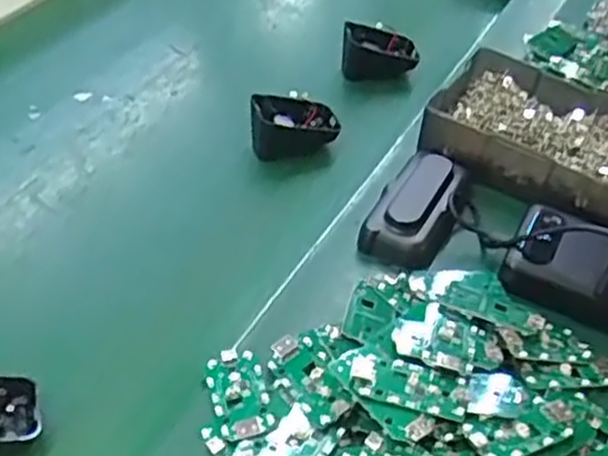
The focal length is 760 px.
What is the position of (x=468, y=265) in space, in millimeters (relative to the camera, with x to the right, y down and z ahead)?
(118, 27, 544)

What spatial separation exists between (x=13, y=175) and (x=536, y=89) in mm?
417

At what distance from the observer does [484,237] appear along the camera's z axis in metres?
0.53

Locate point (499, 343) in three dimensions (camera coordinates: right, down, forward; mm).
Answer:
(116, 69, 447)

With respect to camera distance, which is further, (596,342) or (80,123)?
(80,123)

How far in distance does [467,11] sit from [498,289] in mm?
490

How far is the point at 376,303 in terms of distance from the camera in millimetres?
472

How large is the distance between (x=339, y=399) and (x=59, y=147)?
1.068 ft

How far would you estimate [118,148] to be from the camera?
60.5cm

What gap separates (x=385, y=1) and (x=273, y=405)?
2.218 feet

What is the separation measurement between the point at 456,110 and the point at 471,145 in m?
0.07

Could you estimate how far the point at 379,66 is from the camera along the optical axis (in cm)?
69.0

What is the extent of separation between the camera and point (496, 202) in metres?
0.58

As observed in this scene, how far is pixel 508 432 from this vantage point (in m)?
0.39

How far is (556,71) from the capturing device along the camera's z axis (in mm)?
704

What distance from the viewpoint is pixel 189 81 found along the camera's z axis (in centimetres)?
68.8

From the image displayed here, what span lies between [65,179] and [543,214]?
35.1cm

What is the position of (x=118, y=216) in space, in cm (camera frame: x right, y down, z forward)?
(-13.6, -0.7, 56.5)

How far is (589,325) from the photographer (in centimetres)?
48.9
